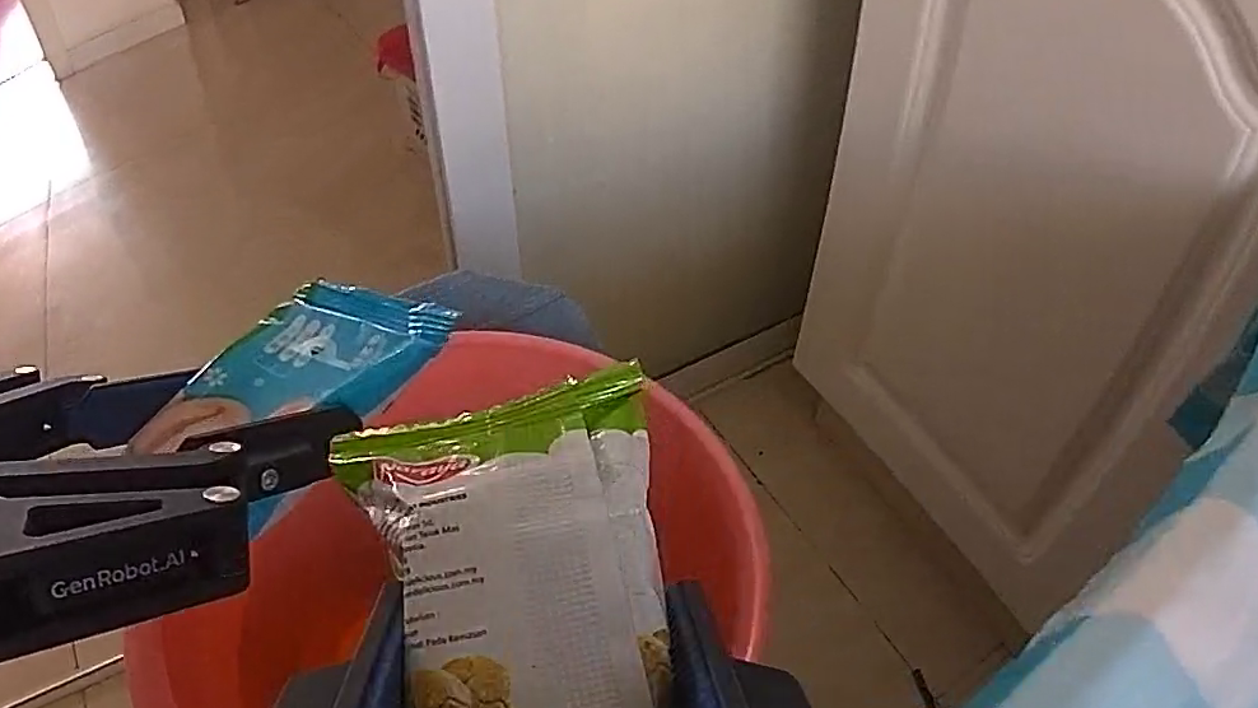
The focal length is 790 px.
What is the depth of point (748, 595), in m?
0.243
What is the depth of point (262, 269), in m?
1.185
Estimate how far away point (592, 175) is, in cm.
64.0
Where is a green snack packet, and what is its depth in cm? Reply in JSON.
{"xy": [515, 521], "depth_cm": 11.7}
